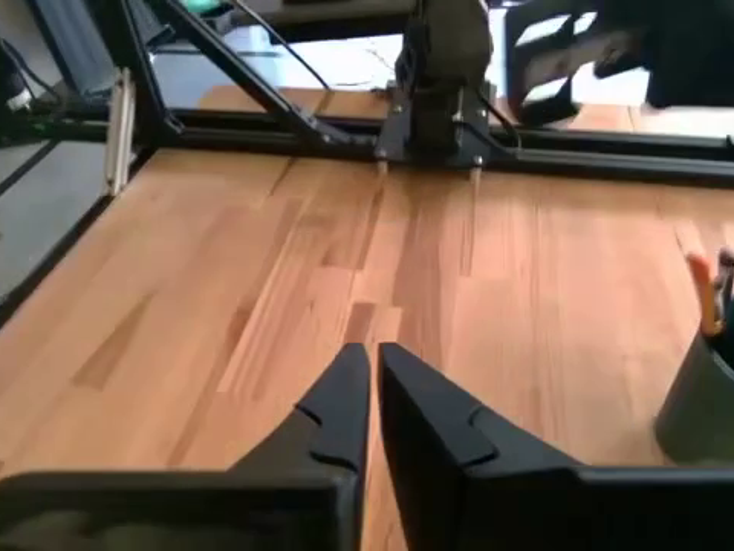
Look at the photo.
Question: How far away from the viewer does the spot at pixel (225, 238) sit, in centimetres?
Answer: approx. 51.7 centimetres

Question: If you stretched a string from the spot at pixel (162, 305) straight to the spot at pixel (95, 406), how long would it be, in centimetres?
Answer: approx. 10.9 centimetres

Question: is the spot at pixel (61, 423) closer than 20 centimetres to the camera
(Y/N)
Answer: N

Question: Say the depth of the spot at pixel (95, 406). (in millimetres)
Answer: approx. 377 millimetres

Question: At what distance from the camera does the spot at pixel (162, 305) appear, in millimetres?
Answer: approx. 452 millimetres

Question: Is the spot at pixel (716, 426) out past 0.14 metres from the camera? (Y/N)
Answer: Y

